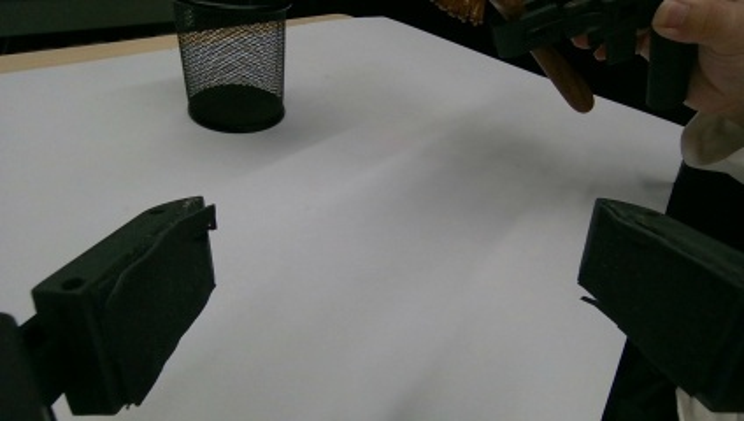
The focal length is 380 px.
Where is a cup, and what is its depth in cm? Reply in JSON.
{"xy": [230, 30], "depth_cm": 26.6}
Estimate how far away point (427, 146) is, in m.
0.35
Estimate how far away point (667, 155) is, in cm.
42.9
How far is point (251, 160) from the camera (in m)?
0.29
